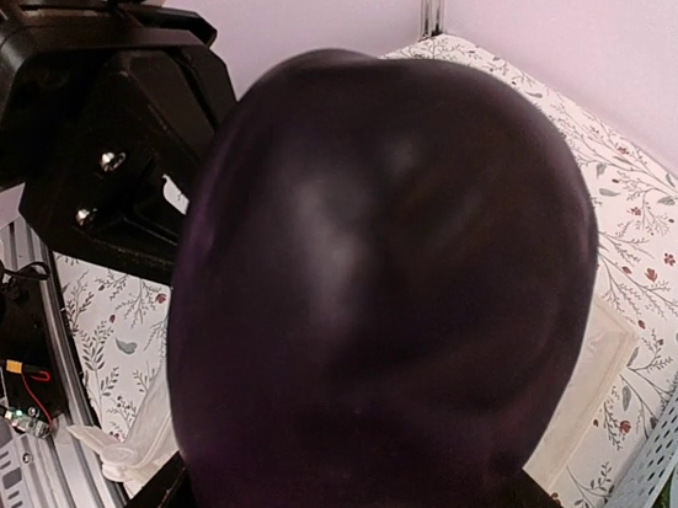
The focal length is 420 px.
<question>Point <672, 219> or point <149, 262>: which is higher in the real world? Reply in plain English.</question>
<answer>The one that's higher is point <149, 262>.</answer>
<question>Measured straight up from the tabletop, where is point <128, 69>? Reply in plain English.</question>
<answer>Relative to the tabletop, the height of point <128, 69> is 291 millimeters.</answer>
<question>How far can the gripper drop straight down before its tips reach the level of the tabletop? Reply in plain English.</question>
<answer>The tool tip's height over the tabletop is 224 millimeters.</answer>
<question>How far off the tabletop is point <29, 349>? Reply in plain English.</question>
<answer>Relative to the tabletop, the height of point <29, 349> is 24 millimeters.</answer>
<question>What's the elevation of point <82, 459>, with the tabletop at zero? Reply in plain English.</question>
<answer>Measured up from the tabletop, point <82, 459> is at 0 millimeters.</answer>
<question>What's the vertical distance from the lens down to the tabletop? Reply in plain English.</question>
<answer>The camera is 330 millimeters above the tabletop.</answer>
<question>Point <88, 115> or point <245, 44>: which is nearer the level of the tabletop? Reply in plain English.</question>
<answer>The one that's lower is point <245, 44>.</answer>
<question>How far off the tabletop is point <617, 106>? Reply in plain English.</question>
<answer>Point <617, 106> is 26 millimeters above the tabletop.</answer>
